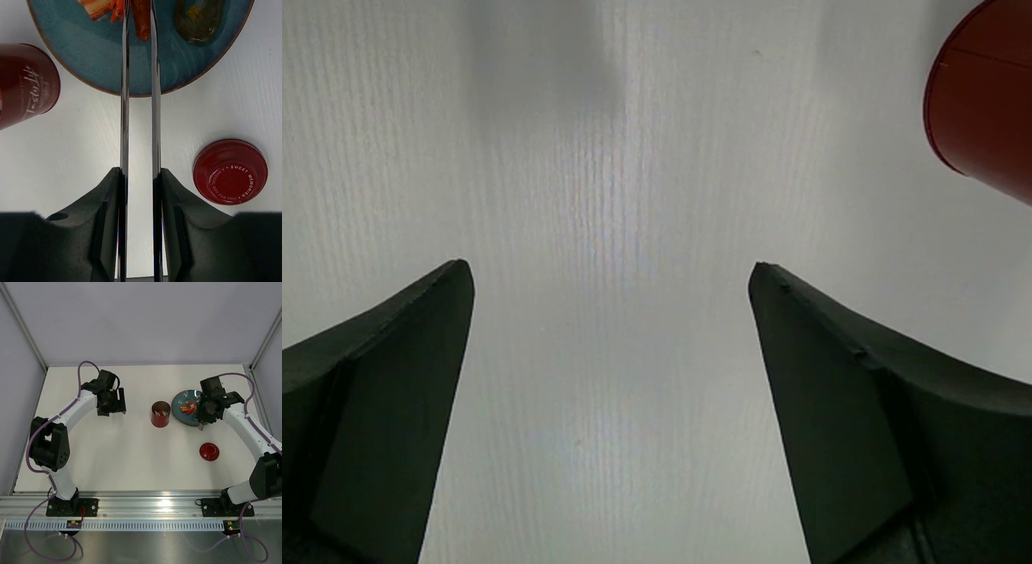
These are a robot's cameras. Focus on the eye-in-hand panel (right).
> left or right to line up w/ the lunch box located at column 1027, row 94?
Should be right.
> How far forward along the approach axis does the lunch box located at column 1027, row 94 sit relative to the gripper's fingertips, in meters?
0.081 m in the pointing direction.
